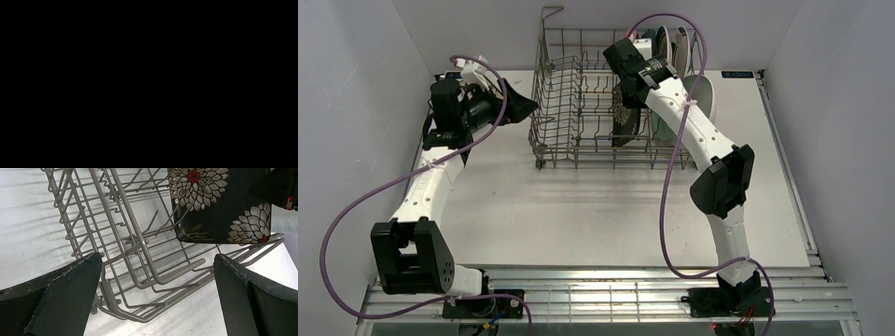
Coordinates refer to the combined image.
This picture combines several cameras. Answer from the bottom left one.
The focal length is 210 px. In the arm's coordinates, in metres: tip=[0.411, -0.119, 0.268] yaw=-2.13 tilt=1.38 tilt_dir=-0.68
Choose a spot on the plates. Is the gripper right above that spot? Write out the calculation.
Plates: at (220, 185)
Going straight down, the gripper lands at: (110, 283)
Gap right in the picture: about 0.183 m
Gap up in the picture: about 0.204 m
Picture right, in the arm's axes = (cos(yaw), sin(yaw)) = (cos(-2.13), sin(-2.13)) = (-0.531, -0.848)
Picture up, in the arm's axes = (-sin(yaw), cos(yaw)) = (0.848, -0.531)
Move = gap right * picture right + gap up * picture up = 0.183 * (-0.531, -0.848) + 0.204 * (0.848, -0.531) = (0.076, -0.264) m
New position = tip + move = (0.411, -0.119) + (0.076, -0.264) = (0.487, -0.383) m
Distance to move = sqrt(0.076^2 + (-0.264)^2) = 0.275 m
Lined up (within 0.02 m)? 0.275 >= 0.02, so no
